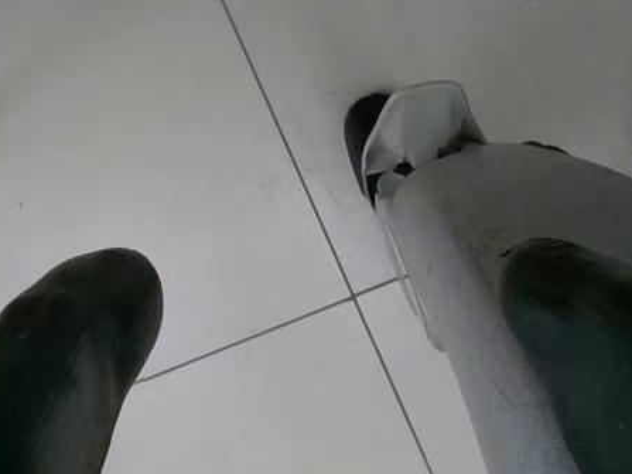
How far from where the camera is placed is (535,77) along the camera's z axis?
561 mm

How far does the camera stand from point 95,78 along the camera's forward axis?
55.5 centimetres

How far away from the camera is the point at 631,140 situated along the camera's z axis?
1.888ft

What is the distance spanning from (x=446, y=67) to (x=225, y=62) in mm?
213

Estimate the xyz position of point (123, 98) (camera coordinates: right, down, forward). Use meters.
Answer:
(-0.192, -0.138, 0.561)

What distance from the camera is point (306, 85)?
22.20 inches

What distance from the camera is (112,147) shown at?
0.57 m

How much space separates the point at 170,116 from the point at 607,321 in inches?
21.33

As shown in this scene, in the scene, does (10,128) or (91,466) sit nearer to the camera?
(91,466)

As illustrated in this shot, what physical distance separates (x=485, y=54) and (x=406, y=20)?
0.08 m

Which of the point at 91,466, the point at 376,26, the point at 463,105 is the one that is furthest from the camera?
the point at 376,26

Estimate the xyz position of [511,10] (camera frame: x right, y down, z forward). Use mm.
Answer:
(182, -212, 546)

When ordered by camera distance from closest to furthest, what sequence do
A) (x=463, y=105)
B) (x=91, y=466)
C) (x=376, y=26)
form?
(x=91, y=466)
(x=463, y=105)
(x=376, y=26)

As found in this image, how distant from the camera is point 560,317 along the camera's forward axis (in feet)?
0.28

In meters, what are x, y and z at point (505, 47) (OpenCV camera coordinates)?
(0.179, -0.180, 0.555)

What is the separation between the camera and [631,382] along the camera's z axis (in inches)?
2.77

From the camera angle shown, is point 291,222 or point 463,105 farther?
point 291,222

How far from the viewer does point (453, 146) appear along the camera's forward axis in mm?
279

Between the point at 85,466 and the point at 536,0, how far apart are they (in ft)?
1.92

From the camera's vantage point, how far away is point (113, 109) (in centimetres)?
56.4

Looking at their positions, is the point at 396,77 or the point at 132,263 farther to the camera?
the point at 396,77

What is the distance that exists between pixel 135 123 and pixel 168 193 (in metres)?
0.08

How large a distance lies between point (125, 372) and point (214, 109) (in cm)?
51.0
